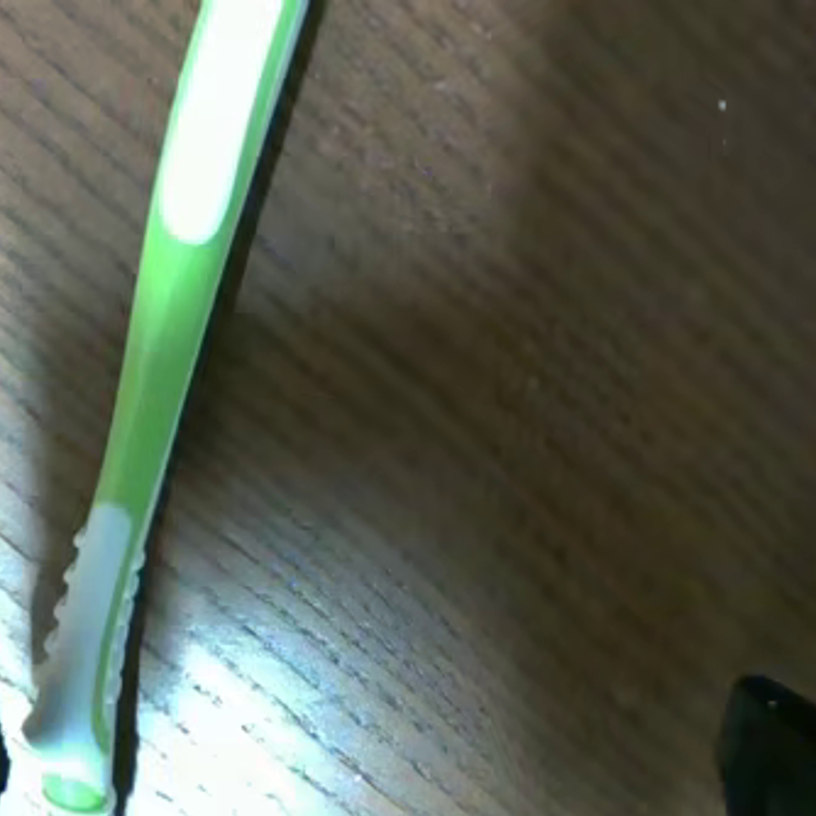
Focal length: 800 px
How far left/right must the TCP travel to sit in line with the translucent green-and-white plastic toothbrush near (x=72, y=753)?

Left 0.03 m.

